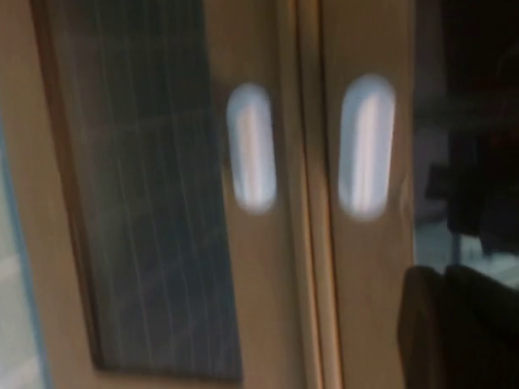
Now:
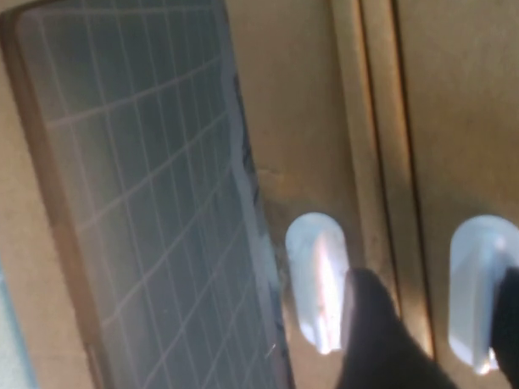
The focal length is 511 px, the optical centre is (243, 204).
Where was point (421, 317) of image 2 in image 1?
[321, 192]
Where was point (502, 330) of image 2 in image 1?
on the gripper
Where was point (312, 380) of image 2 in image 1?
[242, 248]
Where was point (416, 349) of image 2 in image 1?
on the gripper
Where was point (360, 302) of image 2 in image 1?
on the gripper
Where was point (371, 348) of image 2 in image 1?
on the gripper
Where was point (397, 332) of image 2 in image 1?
on the gripper
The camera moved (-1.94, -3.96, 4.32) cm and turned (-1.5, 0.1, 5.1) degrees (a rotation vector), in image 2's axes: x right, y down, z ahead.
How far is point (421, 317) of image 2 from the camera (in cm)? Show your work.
Same point in image 1: (321, 192)
Lens distortion: small
Without the rotation = (321, 192) rotated by (1.5, -0.1, -5.1) degrees = (318, 172)
Parallax in y = 172 - 317 = -145 px
Pixels from centre = 172 - 204 = -32 px
Depth = (focal length · move down - pixels from centre · move ahead) / parallax = (511 · (-3.96) - (-32) · 4.32) / (-145) = (-2023.56 - (-138.24)) / (-145) = -1885.32 / (-145) = 13.0 cm
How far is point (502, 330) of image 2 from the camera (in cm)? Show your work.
Same point in image 1: it moves with the camera, so can't triangulate
Depth ≈ 11.2 cm
